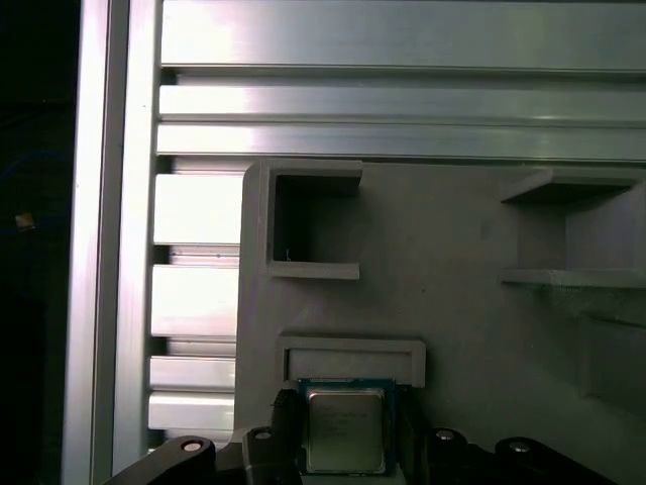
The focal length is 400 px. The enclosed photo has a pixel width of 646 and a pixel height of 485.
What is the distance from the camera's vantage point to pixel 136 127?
6.98 inches

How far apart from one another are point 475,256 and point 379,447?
0.275 feet

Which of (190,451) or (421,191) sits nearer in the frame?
(190,451)

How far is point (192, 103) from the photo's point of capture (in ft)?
0.584

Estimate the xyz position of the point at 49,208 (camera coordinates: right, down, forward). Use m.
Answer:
(-0.730, -0.103, 1.055)

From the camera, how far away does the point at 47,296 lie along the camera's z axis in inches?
40.96

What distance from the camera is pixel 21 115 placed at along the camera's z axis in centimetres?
105.4

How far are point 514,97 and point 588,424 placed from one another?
0.142 m

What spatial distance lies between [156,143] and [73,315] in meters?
0.084

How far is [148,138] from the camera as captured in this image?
0.177m

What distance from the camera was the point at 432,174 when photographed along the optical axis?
0.168m

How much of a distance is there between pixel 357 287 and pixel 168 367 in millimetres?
90

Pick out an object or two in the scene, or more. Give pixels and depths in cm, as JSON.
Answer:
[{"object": "cpu", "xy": [344, 429], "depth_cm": 14.3}, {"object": "grey plastic tray", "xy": [454, 302], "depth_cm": 16.5}]

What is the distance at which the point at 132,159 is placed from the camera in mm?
177

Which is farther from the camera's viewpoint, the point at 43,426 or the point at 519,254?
the point at 43,426

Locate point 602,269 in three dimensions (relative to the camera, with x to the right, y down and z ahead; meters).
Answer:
(0.099, 0.008, 0.140)

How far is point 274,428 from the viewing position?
115 millimetres
